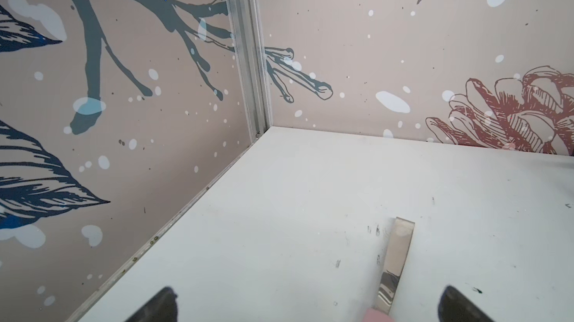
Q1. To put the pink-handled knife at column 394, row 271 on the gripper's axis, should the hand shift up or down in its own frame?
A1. Down

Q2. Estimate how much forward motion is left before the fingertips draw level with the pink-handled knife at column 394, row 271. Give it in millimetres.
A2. Approximately 99 mm

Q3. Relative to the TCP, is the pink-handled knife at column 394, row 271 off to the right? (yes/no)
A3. Yes

